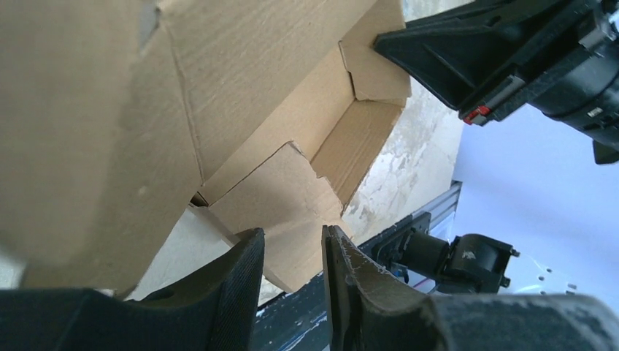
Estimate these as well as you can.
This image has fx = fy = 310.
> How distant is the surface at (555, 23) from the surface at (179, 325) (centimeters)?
Roughly 22.6 cm.
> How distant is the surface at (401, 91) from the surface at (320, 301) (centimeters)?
Roughly 24.2 cm.
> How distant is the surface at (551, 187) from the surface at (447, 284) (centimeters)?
Roughly 36.3 cm.
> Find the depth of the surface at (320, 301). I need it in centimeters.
Roughly 35.7 cm.
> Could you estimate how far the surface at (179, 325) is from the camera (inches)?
Roughly 2.1 in.
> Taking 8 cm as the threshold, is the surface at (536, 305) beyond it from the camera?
No.
